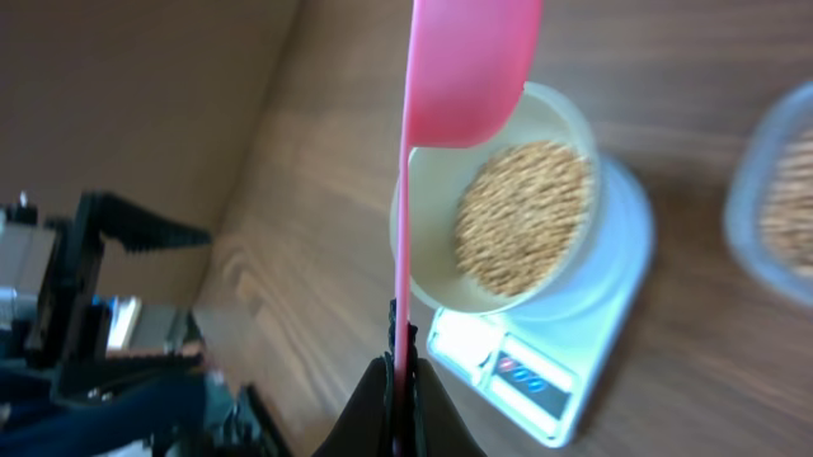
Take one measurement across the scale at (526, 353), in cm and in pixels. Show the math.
Actual size ≈ 20.4 cm
Edges: (485, 399), (646, 197)
Apparent size = √((646 - 485)² + (399 - 197)²) = 258 px
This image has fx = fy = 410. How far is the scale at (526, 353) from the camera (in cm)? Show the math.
Distance = focal length · actual size / apparent size = 410 · 20.4 / 258 = 32.4 cm
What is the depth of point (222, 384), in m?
0.767
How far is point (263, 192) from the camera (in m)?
0.828
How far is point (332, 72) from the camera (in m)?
0.726
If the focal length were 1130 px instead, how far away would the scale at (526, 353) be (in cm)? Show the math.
Distance = focal length · actual size / apparent size = 1130 · 20.4 / 258 = 89.3 cm
